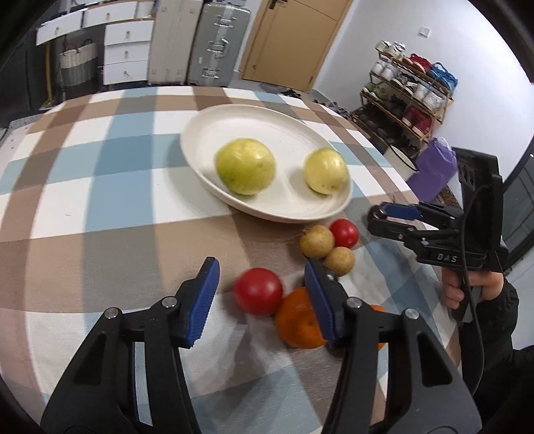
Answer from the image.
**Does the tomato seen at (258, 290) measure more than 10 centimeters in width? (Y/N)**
N

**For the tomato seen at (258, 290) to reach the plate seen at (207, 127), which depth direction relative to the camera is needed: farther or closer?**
farther

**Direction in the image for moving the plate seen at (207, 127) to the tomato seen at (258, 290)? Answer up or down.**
down

